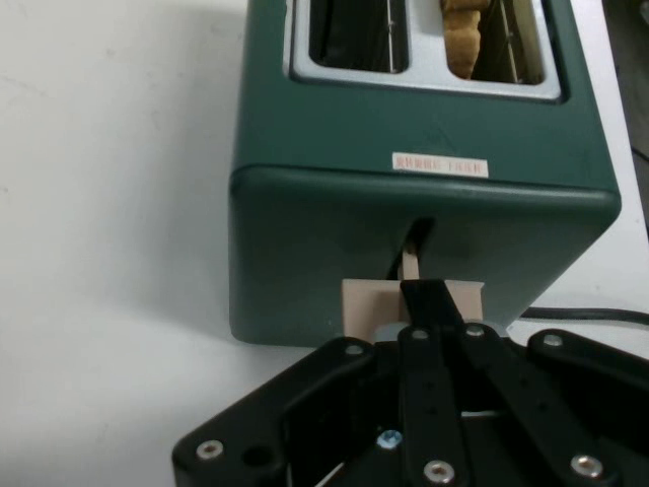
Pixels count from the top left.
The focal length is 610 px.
* **point (605, 60) depth (from camera):** 18.8 inches
* **point (112, 237) depth from viewpoint:** 14.1 inches
* **distance point (156, 188) to point (112, 237):** 1.6 inches
